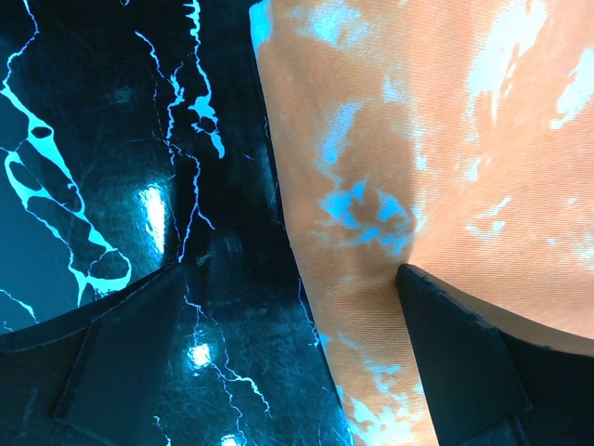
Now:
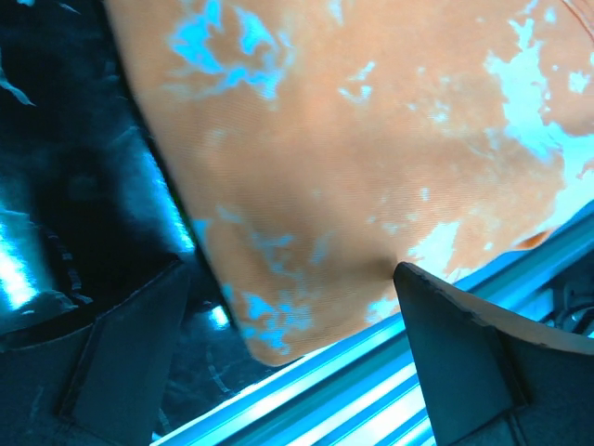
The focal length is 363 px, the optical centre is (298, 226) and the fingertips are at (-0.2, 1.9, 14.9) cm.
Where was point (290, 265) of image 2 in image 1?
[394, 388]
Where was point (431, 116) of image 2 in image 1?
[576, 252]
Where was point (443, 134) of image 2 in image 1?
[588, 271]
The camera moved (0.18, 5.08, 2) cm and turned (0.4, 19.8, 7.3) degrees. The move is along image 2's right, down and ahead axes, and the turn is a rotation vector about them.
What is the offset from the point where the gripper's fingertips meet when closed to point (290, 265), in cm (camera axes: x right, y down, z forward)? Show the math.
In image 1: (394, 388)
Lens distortion: small
Corrected for the turn = (394, 388) rotated by (-0.4, -19.8, -7.3) degrees = (286, 380)
Shift in y = 380 - 265 = 115 px
Pixels from centre = 380 - 226 = 154 px
Depth = (focal length · move down - pixels from centre · move ahead) / shift = (363 · 5.08 - 154 · 2) / 115 = (1844.04 - 308) / 115 = 1536.04 / 115 = 13.4 cm
Right of the camera = (x - centre x) · depth / focal length = (290 - 298) · 13.4 / 363 = -0.3 cm
Down from the camera = (y - centre y) · depth / focal length = (265 - 226) · 13.4 / 363 = 1.4 cm
Offset = (right, down, depth) - fingertips = (-0.3, 1.4, 13.4) - (-0.2, 1.9, 14.9) = (-0.1, -0.5, -1.5) cm
Between the fingers? maybe
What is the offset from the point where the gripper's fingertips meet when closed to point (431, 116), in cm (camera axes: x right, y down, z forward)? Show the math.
In image 1: (576, 252)
Lens distortion: small
Corrected for the turn = (576, 252) rotated by (-0.4, -19.8, -7.3) degrees = (415, 228)
Shift in y = 228 - 116 = 112 px
Pixels from centre = 228 - 226 = 2 px
Depth = (focal length · move down - pixels from centre · move ahead) / shift = (363 · 5.08 - 2 · 2) / 112 = (1844.04 - 4) / 112 = 1840.04 / 112 = 16.4 cm
Right of the camera = (x - centre x) · depth / focal length = (431 - 298) · 16.4 / 363 = 6.0 cm
Down from the camera = (y - centre y) · depth / focal length = (116 - 226) · 16.4 / 363 = -5.0 cm
Offset = (right, down, depth) - fingertips = (6.0, -5.0, 16.4) - (-0.2, 1.9, 14.9) = (6.2, -6.9, 1.5) cm
Between the fingers? no
